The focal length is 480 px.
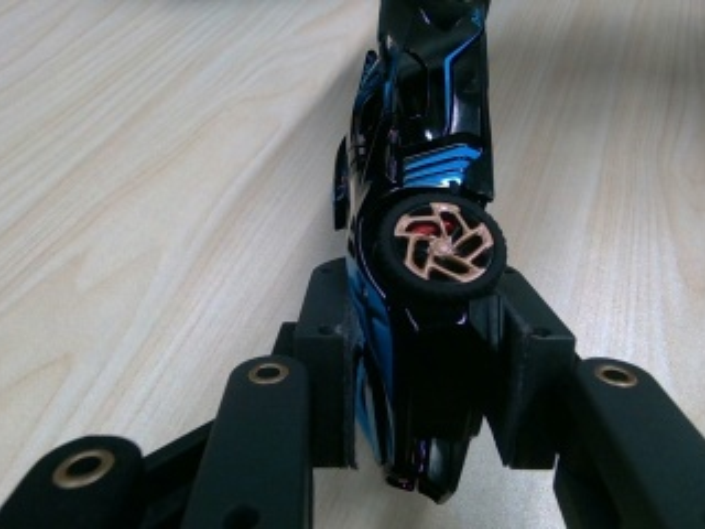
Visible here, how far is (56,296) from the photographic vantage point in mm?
153

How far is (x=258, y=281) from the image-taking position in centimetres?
15.4

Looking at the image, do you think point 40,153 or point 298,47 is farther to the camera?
point 298,47

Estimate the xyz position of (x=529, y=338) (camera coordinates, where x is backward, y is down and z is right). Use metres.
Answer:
(-0.070, 0.011, 0.026)

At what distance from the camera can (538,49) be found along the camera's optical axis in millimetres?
224

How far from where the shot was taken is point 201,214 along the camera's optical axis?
0.170 metres

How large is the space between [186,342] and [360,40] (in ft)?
0.545

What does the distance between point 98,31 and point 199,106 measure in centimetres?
8.5

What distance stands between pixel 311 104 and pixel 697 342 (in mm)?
164

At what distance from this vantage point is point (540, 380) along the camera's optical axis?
0.072 meters

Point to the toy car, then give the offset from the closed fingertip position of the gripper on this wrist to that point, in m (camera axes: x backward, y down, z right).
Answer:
(421, 166), offset (0.033, -0.024, -0.002)

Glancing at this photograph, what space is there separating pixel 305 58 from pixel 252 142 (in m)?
0.059

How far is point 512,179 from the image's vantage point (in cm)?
17.6

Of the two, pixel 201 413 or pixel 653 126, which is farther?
pixel 653 126

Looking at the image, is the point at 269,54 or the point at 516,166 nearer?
the point at 516,166

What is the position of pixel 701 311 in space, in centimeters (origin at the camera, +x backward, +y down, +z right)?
(-14.3, 1.5, 10.8)

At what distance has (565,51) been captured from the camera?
0.222 m

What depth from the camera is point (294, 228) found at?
0.166 metres
